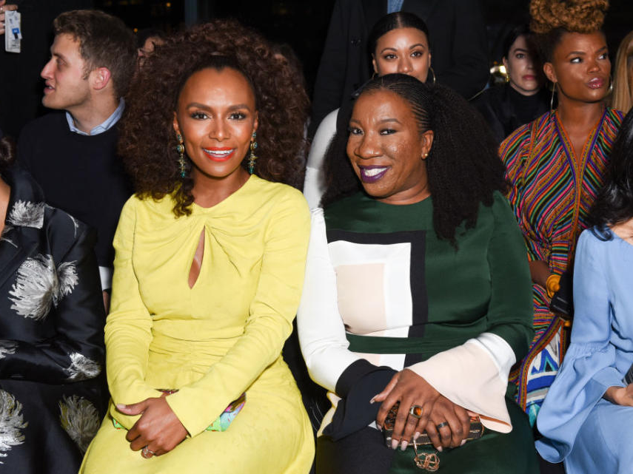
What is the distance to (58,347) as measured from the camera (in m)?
2.66

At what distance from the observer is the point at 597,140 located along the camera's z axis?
3.57 metres

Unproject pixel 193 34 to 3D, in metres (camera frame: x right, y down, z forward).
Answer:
(-0.46, -0.75, 2.81)

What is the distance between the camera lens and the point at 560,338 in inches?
132

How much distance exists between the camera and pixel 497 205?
9.02ft

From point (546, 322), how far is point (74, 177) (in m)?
2.32

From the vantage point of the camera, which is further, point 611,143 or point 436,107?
point 611,143

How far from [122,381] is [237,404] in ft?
1.23

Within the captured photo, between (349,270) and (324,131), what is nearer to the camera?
(349,270)

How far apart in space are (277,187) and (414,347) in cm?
76

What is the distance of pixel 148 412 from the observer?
2.27 m

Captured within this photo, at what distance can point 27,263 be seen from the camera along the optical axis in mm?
2661

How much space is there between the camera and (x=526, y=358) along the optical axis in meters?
3.29

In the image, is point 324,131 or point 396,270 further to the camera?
point 324,131

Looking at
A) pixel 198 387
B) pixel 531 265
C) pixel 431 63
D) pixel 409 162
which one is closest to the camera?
pixel 198 387

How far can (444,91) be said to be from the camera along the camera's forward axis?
286cm

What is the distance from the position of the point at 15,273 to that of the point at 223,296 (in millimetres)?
736

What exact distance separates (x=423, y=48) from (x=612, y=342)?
1.76 metres

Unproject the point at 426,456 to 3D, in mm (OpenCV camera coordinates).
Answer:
(340, 677, 2324)

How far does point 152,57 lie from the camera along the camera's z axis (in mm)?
2863

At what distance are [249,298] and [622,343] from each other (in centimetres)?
130

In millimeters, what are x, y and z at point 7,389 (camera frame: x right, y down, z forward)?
(-1032, 510, 2542)

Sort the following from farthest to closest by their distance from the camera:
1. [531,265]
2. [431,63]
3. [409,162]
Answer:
[431,63], [531,265], [409,162]
